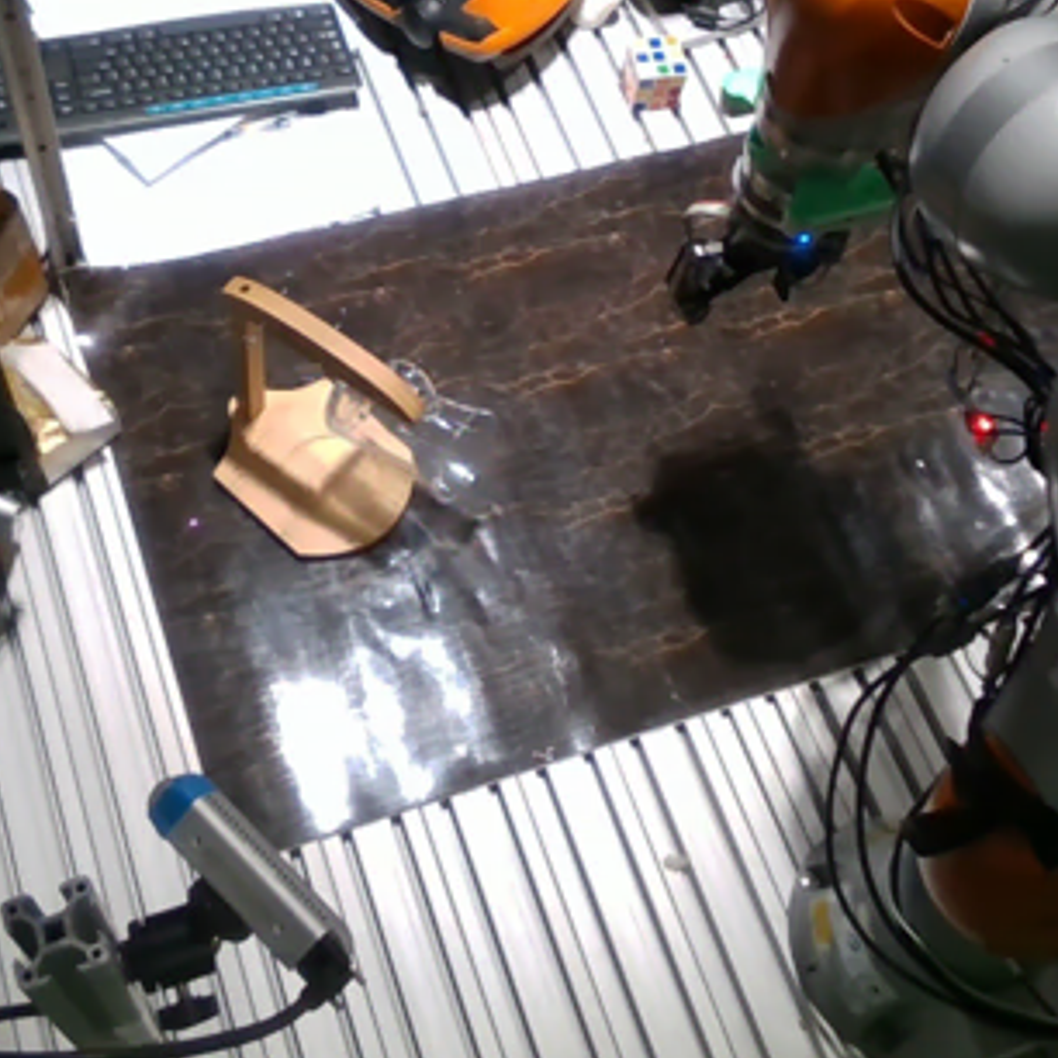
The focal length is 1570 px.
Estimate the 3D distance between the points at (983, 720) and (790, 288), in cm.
49.3
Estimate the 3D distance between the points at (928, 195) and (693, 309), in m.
0.418
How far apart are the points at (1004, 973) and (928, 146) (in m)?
0.505
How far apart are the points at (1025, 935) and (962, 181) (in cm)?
44.9
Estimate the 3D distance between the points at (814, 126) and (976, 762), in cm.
43.1
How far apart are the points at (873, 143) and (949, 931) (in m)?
0.522
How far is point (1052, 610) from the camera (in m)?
0.883
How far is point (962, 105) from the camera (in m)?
0.862
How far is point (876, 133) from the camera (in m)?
1.064
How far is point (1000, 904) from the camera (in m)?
0.937
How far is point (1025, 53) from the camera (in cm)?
85.5
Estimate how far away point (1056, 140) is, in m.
0.818
